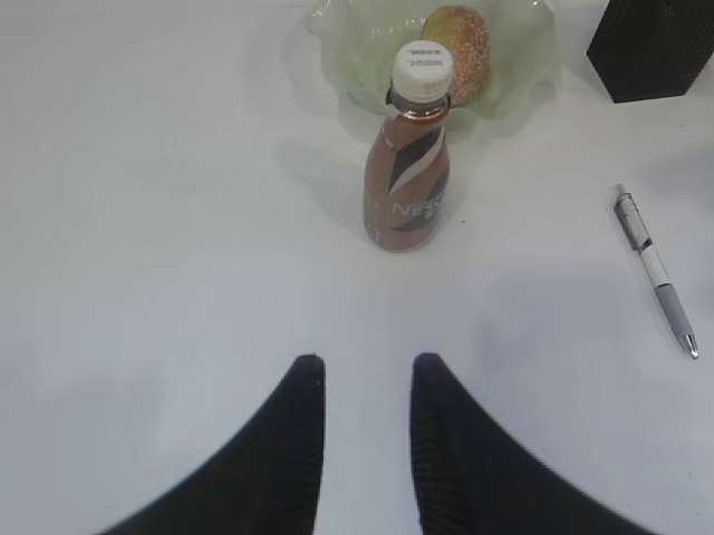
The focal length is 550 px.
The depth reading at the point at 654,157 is four hundred seventy-seven millimetres.
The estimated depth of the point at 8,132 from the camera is four hundred eighty-one millimetres.
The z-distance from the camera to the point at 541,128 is four hundred ninety-three millimetres.
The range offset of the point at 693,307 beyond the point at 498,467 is three hundred twenty-seven millimetres.
